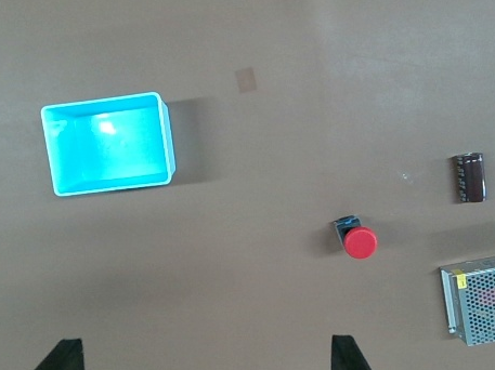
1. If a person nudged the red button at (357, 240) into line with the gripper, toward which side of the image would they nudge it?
left
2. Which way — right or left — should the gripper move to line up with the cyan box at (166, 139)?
left
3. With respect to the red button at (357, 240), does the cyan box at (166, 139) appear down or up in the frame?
up
